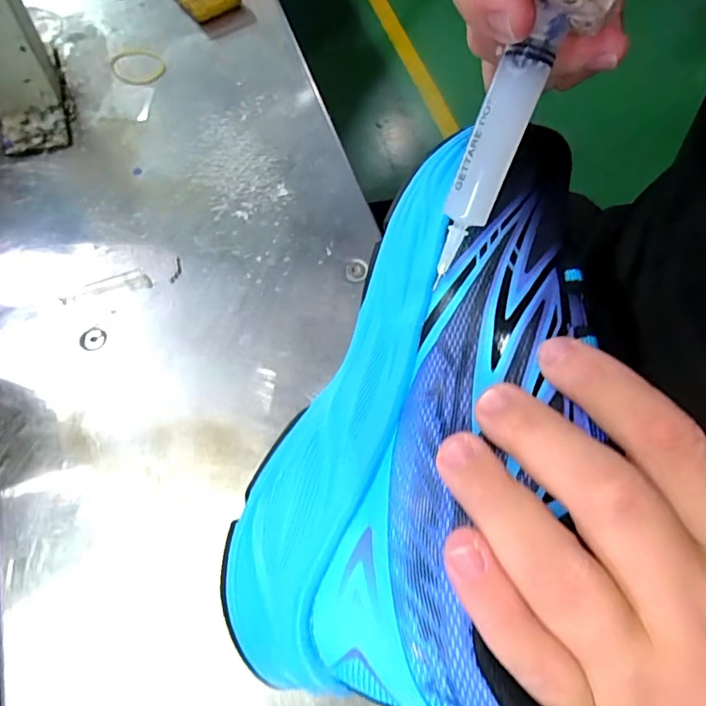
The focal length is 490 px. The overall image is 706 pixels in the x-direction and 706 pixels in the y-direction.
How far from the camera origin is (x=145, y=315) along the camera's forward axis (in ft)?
0.90

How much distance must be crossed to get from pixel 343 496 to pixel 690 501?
9.6 cm

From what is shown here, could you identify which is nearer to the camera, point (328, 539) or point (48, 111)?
point (328, 539)

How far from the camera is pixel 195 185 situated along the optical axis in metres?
0.31

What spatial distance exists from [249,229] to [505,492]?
0.23 metres

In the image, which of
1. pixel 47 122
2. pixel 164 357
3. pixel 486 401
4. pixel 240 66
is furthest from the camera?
pixel 240 66

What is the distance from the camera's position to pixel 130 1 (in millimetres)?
370

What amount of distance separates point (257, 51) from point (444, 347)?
0.31m

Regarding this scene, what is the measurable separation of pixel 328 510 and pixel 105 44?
0.38 m

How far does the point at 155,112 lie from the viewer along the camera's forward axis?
1.089 feet

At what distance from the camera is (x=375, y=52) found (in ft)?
4.55

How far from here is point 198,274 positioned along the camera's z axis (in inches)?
11.33

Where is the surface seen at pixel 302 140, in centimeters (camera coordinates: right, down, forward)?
(-3.5, -14.6, 33.2)

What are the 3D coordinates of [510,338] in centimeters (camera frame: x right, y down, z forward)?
(5.5, -0.5, 17.1)

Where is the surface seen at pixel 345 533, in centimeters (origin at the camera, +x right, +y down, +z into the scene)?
(-0.3, 5.8, 15.6)

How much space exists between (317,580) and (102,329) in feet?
0.64

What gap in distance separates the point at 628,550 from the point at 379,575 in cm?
6.8

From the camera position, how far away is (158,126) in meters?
0.33

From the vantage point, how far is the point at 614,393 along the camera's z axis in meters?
0.14

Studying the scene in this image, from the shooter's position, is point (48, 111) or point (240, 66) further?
point (240, 66)

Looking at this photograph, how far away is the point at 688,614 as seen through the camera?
0.396ft

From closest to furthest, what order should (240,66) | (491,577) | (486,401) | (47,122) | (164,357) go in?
(491,577), (486,401), (164,357), (47,122), (240,66)

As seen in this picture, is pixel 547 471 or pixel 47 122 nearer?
pixel 547 471
